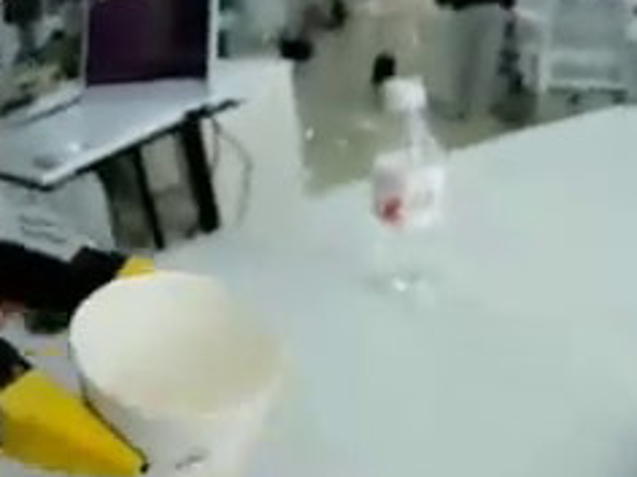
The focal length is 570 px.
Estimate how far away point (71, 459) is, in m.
0.15
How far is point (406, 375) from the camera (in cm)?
39.1
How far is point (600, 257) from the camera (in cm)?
50.4
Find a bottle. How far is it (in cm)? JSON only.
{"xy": [408, 176], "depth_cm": 43.2}
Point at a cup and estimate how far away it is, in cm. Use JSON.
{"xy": [179, 367], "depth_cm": 17.1}
